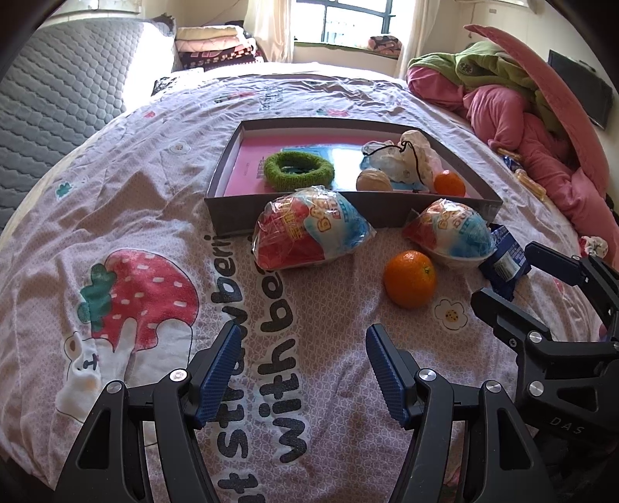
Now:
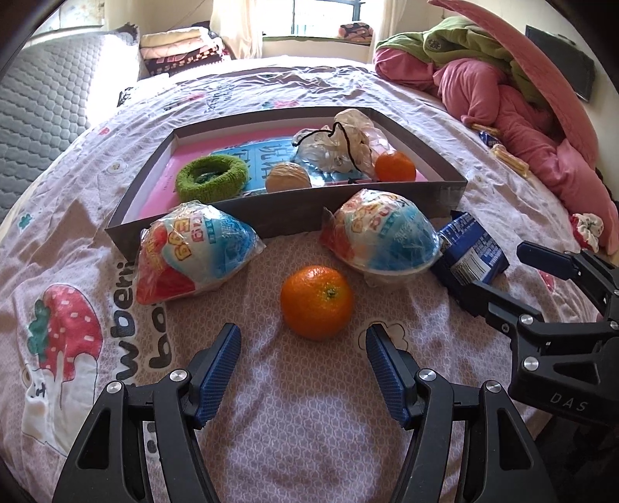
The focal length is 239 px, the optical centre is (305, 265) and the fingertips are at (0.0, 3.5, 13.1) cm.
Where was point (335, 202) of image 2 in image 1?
[419, 206]
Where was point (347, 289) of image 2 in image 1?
[434, 270]
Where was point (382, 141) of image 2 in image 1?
[438, 161]
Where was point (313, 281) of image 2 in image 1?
[416, 260]
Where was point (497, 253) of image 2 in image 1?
[523, 258]
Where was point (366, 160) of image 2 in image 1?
[428, 176]
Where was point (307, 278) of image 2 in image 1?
[411, 258]
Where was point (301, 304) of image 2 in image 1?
[409, 276]
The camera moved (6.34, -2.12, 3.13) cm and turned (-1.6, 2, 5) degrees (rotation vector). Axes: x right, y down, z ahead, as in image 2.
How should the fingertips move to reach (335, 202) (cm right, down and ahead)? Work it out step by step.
In image 1: (419, 206)
Lens distortion: too large to triangulate
Depth ≈ 15.6 cm
Right of the camera = (x - centre x) · depth / focal length = (335 - 305) · 15.6 / 239 = 2.0 cm
Down from the camera = (y - centre y) · depth / focal length = (202 - 265) · 15.6 / 239 = -4.1 cm
From the fingertips = (right, down, depth) - fingertips = (2.0, -4.1, 15.6) - (0.0, 3.5, 13.1) = (2.0, -7.6, 2.5) cm
Between the fingers? no
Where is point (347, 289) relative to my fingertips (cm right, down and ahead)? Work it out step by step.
In image 1: (434, 270)
Lens distortion: too large to triangulate
Depth ≈ 12.2 cm
Right of the camera = (x - centre x) · depth / focal length = (347 - 305) · 12.2 / 239 = 2.1 cm
Down from the camera = (y - centre y) · depth / focal length = (289 - 265) · 12.2 / 239 = 1.2 cm
From the fingertips = (right, down, depth) - fingertips = (2.1, 1.2, 12.2) - (0.0, 3.5, 13.1) = (2.1, -2.3, -0.9) cm
Between the fingers? no
